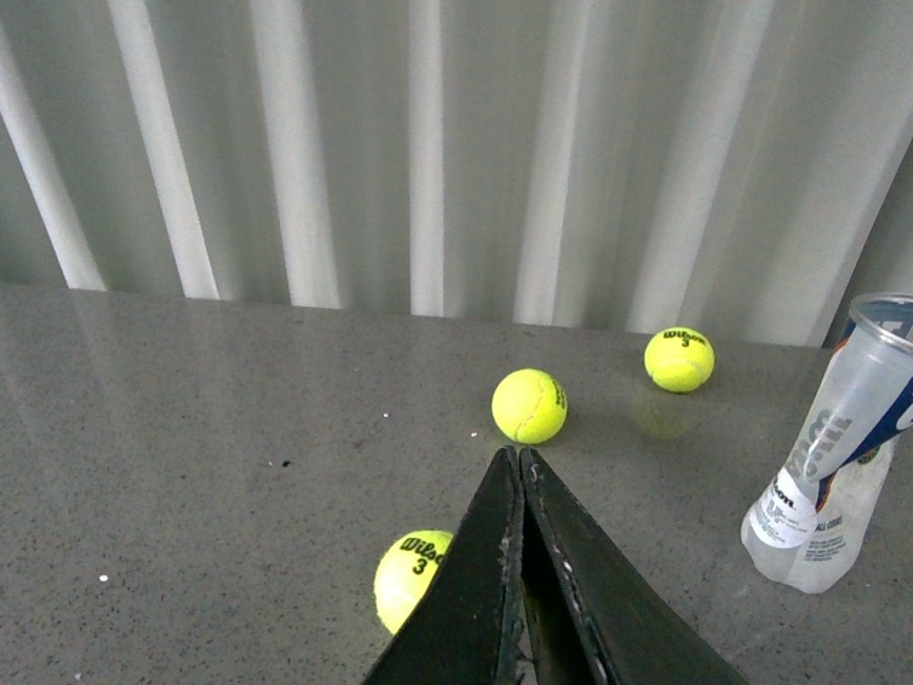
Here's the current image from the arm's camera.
Input: To put the yellow ball @ [679, 357] on the opposite side of the tennis ball @ [528, 400] in the camera's view, should it be moved left or right?
A) left
B) right
Output: A) left
Input: If you extend the line from the yellow ball @ [679, 357] through the tennis ball @ [528, 400] beyond the tennis ball @ [528, 400], does it keep heading right or left horizontally?
A) right
B) left
Output: B) left
